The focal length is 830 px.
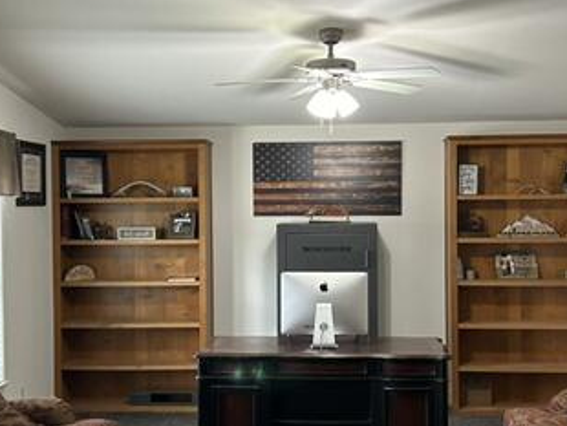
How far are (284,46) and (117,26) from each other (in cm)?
93

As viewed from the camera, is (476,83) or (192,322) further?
(192,322)

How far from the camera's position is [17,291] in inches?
224

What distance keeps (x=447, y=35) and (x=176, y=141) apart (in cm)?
259

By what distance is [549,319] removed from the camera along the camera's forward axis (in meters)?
6.46

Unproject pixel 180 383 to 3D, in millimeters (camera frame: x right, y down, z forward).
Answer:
(-838, 1383, 6705)

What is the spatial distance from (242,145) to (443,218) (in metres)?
1.69

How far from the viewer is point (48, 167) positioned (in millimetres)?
6344

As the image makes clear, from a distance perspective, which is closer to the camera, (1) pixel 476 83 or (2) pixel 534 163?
(1) pixel 476 83

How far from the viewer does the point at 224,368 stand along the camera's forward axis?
4.66 m

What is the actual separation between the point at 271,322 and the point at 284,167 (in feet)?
4.08

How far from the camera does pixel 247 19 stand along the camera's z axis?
4.26 m

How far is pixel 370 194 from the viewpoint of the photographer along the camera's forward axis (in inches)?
257

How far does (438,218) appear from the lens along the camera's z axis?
649 centimetres

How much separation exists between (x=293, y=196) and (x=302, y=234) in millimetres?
388

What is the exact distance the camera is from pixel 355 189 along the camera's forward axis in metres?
6.54

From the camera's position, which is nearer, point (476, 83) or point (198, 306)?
point (476, 83)

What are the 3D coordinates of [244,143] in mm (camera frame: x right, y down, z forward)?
(-311, -551, 6615)

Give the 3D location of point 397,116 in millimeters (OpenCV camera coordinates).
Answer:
(874, -738, 6330)

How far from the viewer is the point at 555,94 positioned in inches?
225

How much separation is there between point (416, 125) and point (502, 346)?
188 centimetres
